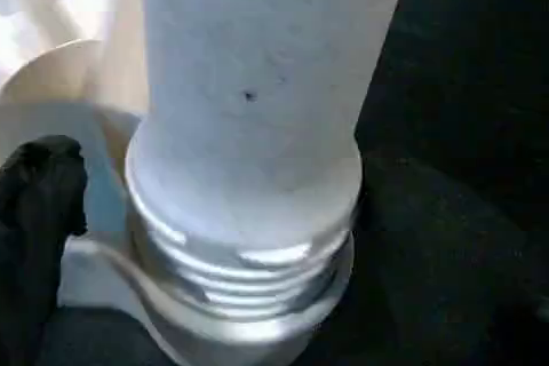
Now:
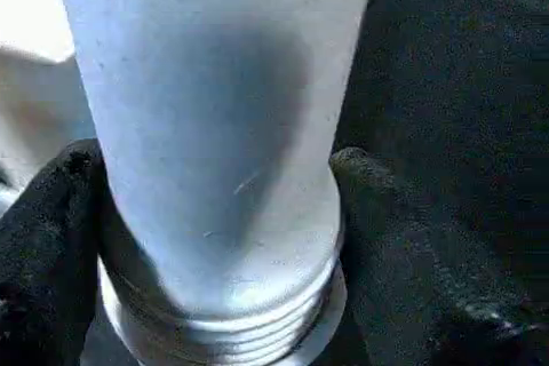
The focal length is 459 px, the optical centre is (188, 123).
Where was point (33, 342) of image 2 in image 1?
on the gripper
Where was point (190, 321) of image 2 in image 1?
moved
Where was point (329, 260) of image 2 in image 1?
on the gripper
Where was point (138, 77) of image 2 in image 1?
moved
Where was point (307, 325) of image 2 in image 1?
on the gripper
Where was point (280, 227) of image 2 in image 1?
moved
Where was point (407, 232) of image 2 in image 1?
on the gripper
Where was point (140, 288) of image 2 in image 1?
on the gripper
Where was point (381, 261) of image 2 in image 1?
on the gripper
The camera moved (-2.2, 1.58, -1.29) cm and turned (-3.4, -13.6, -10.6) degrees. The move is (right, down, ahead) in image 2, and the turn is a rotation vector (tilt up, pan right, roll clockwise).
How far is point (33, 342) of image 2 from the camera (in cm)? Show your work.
Match in image 1: it moves with the camera, so can't triangulate
Depth ≈ 5.9 cm
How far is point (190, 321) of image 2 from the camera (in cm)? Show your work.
Match in image 1: it moved, so can't triangulate
Depth ≈ 8.2 cm
